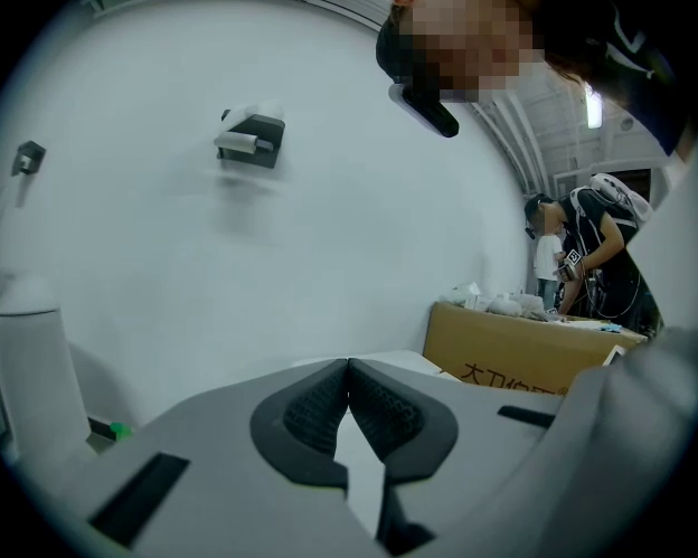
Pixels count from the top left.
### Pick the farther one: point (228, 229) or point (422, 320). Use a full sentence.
Of point (228, 229) and point (422, 320), the one farther from the camera is point (422, 320).

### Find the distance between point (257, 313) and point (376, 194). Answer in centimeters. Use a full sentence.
The segment joining point (257, 313) and point (376, 194) has a length of 60.3 cm.

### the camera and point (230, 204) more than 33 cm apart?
Yep

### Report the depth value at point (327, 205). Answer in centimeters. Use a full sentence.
The camera sees point (327, 205) at a depth of 54.0 cm.

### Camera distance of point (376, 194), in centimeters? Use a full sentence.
Measured from the camera, point (376, 194) is 61.9 cm away.

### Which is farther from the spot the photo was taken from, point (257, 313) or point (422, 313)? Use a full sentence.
Out of point (257, 313) and point (422, 313), the one further from the camera is point (422, 313).

